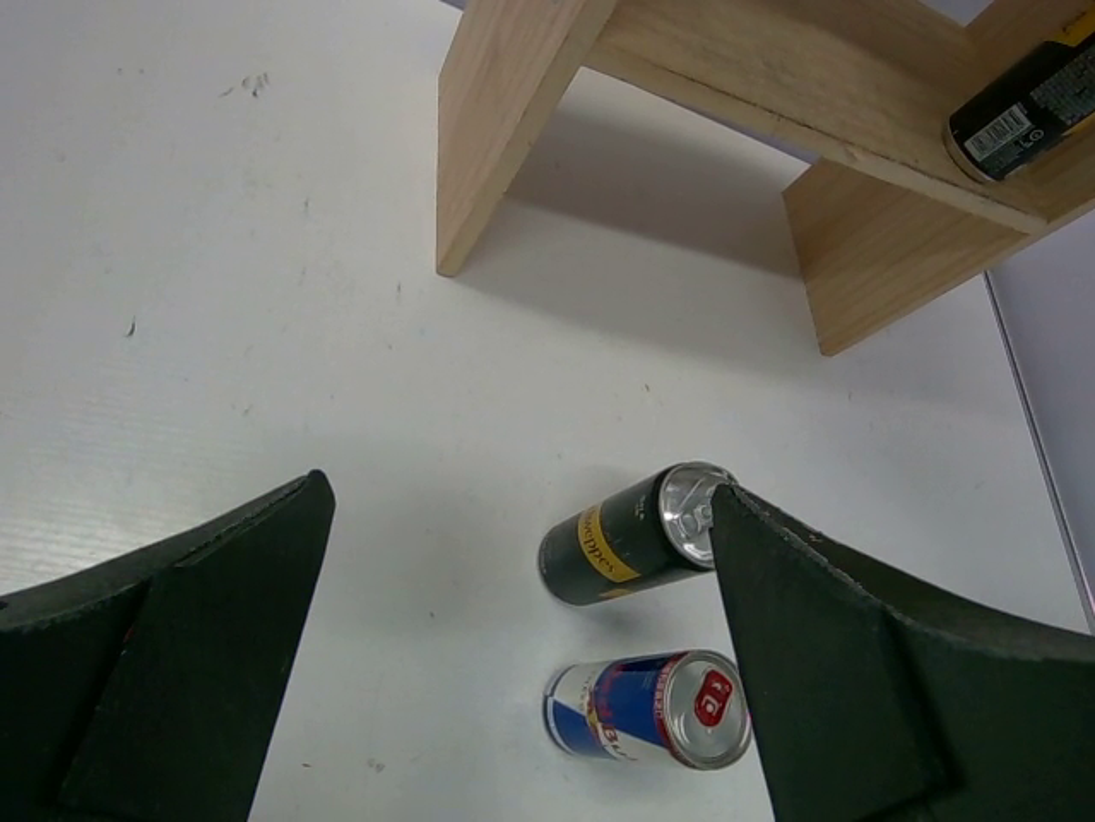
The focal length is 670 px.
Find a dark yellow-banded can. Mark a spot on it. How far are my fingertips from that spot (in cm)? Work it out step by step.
Where the fingertips would meet: at (518, 495), depth ≈ 14.9 cm
Dark yellow-banded can: at (1039, 103), depth ≈ 39.4 cm
Forward = object depth - fingertip depth = 39.4 - 14.9 = 24.5 cm
Right of the fingertips ≈ 30.0 cm
Down from the fingertips ≈ -20.3 cm
Distance = sqrt(forward^2 + right^2 + down^2) = sqrt(24.5^2 + 30.0^2 + (-20.3)^2) = 43.7 cm
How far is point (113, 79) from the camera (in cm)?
43.6
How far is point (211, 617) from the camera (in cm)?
9.8
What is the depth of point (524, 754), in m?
0.393
